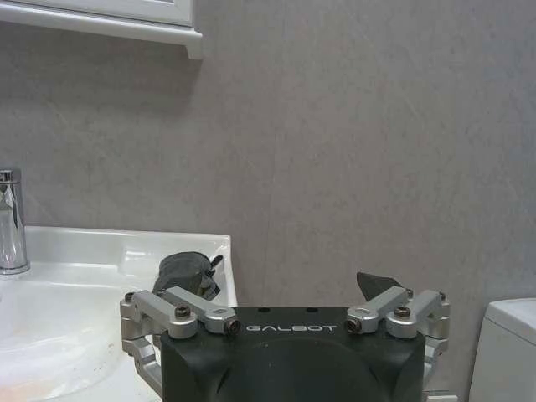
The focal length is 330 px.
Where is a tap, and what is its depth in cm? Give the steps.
Pixel: (13, 260)
Edges: (14, 168), (14, 273)
Apparent span = 273 - 168 = 105 px
Real span ≈ 19.2 cm
Distance from the camera = focal length × real span / apparent span = 330 × 19.2 / 105 = 60.3 cm
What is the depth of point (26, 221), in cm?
66.2
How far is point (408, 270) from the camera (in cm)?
81.8
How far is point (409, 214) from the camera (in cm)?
79.6
